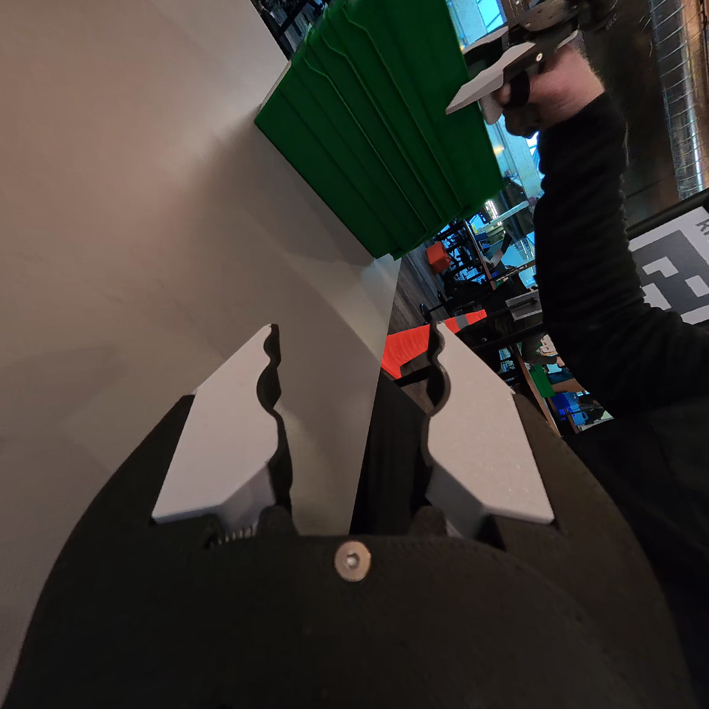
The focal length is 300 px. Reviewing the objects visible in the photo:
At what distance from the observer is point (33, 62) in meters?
0.17

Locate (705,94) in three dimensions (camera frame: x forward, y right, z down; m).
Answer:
(2.591, 3.054, -2.266)

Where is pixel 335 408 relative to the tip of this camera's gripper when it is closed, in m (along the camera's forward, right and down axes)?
(0.125, -0.017, 0.065)

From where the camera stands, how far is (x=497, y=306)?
8.935 feet

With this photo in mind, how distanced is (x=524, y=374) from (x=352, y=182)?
2349 mm

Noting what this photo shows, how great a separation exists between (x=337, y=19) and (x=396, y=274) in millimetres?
368

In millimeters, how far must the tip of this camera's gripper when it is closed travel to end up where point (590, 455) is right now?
370

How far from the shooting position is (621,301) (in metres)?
0.42

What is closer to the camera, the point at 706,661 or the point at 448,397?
the point at 448,397

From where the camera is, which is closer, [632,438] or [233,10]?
[632,438]

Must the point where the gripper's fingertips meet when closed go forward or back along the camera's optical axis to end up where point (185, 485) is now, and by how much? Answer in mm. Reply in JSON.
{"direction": "back", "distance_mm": 87}

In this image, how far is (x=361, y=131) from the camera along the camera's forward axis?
1.218ft

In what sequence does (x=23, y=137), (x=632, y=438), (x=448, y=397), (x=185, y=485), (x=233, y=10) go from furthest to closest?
(x=233, y=10) > (x=632, y=438) > (x=23, y=137) > (x=448, y=397) > (x=185, y=485)

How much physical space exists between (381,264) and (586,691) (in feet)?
1.84

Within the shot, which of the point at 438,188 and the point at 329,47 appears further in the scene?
the point at 438,188

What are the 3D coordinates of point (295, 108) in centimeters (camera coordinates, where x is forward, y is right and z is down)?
(35.6, -7.1, -29.5)

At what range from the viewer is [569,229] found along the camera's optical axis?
41.2 cm

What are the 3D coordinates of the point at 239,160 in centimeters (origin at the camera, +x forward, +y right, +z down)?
(31.0, -12.0, -20.2)

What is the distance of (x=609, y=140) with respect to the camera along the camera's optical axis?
354 mm

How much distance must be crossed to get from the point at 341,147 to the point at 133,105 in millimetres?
237

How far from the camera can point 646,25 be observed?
2730 mm

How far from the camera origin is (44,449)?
0.12m

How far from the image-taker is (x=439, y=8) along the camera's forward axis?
293 mm

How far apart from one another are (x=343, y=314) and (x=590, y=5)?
415 mm

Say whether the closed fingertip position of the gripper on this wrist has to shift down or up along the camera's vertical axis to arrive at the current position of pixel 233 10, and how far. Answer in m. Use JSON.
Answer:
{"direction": "up", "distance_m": 0.519}

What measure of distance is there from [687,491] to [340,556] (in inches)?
15.44

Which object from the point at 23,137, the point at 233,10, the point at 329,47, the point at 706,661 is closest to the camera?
the point at 23,137
